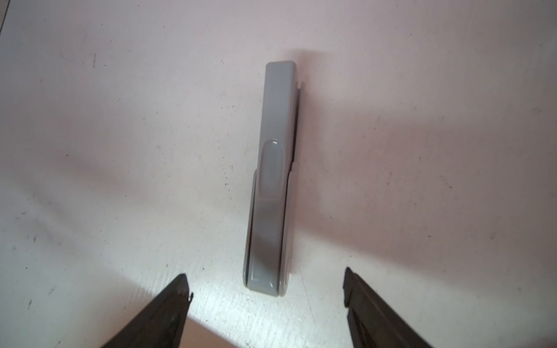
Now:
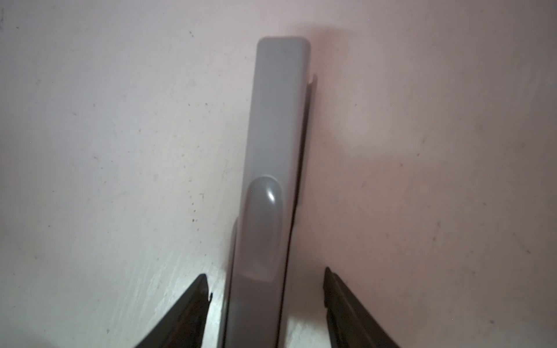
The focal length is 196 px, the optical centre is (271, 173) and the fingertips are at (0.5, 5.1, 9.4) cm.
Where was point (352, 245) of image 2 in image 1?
[334, 192]
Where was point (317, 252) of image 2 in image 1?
[311, 198]
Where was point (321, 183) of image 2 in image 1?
[311, 152]
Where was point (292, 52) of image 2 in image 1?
[286, 70]
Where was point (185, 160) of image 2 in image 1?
[219, 144]
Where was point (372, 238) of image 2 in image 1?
[347, 186]
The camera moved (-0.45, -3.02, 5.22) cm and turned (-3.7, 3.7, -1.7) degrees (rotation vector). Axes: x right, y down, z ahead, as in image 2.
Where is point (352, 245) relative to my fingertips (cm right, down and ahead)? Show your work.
Match in image 1: (334, 192)
Lens distortion: small
With the camera's turn undone = (334, 192) rotated by (3.7, -3.7, 1.7) degrees = (320, 181)
Disparity in y = 181 - 245 = -64 px
Pixels from centre = 181 - 173 = 8 px
Depth = (focal length * move down - pixels from centre * move ahead) / disparity = (196 * (-3.02) - 8 * 5.22) / (-64) = (-591.92 - 41.76) / (-64) = -633.68 / (-64) = 9.9 cm
Right of the camera ≈ 4.2 cm
Down from the camera ≈ 3.4 cm
Offset = (right, down, depth) - fingertips = (4.2, 3.4, 9.9) - (0.5, 5.1, 9.4) = (3.7, -1.7, 0.5) cm
Between the fingers? maybe
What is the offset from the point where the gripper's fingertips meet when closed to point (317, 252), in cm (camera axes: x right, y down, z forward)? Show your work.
Match in image 1: (311, 198)
Lens distortion: small
With the camera's turn undone = (311, 198) rotated by (3.7, -3.7, 1.7) degrees = (297, 186)
Disparity in y = 186 - 252 = -66 px
Pixels from centre = 186 - 173 = 13 px
Depth = (focal length * move down - pixels from centre * move ahead) / disparity = (196 * (-3.02) - 13 * 5.22) / (-66) = (-591.92 - 67.86) / (-66) = -659.78 / (-66) = 10.0 cm
Right of the camera ≈ 2.4 cm
Down from the camera ≈ 3.7 cm
Offset = (right, down, depth) - fingertips = (2.4, 3.7, 10.0) - (0.5, 5.1, 9.4) = (1.9, -1.4, 0.6) cm
Between the fingers? maybe
